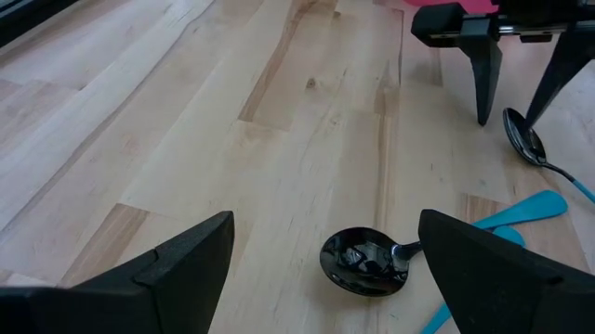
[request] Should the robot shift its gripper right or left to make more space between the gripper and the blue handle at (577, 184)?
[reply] left
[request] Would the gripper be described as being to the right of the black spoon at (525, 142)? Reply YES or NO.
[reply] NO
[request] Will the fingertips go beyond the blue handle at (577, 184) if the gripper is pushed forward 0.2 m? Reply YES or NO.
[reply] YES
